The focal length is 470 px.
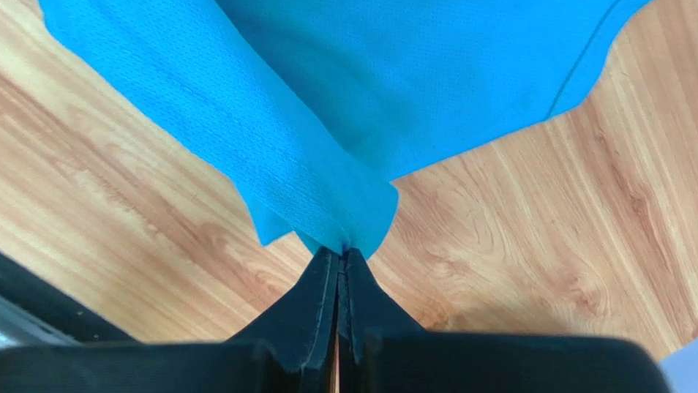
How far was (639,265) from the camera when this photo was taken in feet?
0.972

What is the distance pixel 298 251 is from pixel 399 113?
3.42 inches

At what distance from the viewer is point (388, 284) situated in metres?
0.264

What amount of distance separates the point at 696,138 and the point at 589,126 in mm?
69

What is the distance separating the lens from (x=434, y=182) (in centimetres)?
24.0

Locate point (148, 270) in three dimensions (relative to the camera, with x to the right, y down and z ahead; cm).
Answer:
(-10.0, 3.7, 23.1)

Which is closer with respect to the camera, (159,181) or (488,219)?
(159,181)

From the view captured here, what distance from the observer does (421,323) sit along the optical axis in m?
0.282

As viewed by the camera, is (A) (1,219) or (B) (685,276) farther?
(B) (685,276)

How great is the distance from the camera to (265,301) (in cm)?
25.3

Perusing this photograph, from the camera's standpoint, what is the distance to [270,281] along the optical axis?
24.8 centimetres

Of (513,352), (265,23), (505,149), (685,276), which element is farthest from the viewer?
(685,276)

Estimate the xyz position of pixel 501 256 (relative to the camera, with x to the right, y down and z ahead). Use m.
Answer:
(0.087, 0.034, 0.271)

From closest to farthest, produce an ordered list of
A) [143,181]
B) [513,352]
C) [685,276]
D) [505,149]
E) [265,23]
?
[513,352] → [265,23] → [143,181] → [505,149] → [685,276]

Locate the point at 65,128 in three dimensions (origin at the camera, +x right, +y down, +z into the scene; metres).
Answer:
(-0.118, -0.028, 0.193)

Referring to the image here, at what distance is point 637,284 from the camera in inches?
11.97

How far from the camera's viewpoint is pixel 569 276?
0.289 metres

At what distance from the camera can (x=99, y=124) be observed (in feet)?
0.639

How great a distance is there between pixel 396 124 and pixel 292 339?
15.4cm

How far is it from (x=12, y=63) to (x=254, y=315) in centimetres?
16.1

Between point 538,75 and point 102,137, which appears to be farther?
point 538,75

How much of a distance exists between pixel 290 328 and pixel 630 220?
0.863 feet

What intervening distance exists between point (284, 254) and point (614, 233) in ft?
0.634
